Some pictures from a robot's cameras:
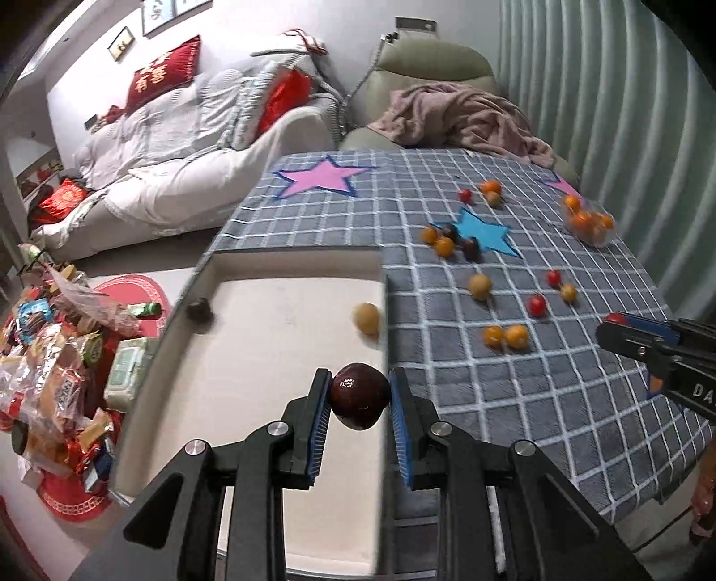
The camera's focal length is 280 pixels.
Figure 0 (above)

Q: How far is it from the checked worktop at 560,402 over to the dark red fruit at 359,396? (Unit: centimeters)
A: 20.7 cm
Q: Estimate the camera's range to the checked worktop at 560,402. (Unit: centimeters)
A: 19.0 cm
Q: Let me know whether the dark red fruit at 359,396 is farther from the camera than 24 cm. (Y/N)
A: N
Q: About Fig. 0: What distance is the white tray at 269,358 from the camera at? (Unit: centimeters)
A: 23.4 cm
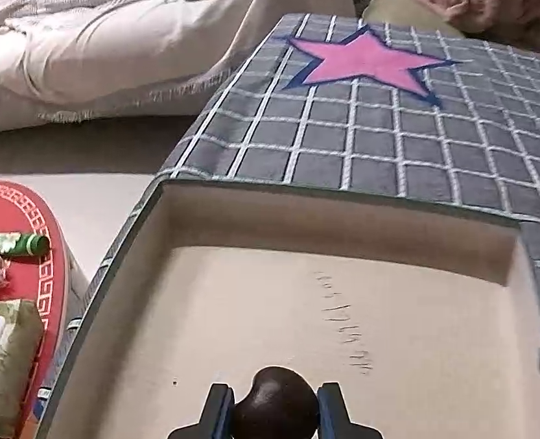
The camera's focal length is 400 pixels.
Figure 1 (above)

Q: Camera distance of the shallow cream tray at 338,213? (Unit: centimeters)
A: 21.8 cm
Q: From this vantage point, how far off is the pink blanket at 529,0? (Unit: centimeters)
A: 71.0 cm
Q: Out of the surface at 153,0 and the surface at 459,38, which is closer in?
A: The surface at 459,38
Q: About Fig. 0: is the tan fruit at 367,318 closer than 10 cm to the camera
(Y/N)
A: N
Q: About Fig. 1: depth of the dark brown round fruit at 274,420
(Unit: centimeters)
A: 9.9 cm
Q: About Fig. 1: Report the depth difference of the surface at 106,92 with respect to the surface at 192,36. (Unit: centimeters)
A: 16.0 cm
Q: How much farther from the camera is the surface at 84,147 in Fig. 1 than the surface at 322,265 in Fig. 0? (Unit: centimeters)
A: 102.1 cm
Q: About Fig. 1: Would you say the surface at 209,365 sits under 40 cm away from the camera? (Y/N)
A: Y
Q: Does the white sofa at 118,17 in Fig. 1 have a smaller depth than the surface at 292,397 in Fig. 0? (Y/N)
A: N
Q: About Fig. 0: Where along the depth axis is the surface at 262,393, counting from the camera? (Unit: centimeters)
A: 21.1 cm
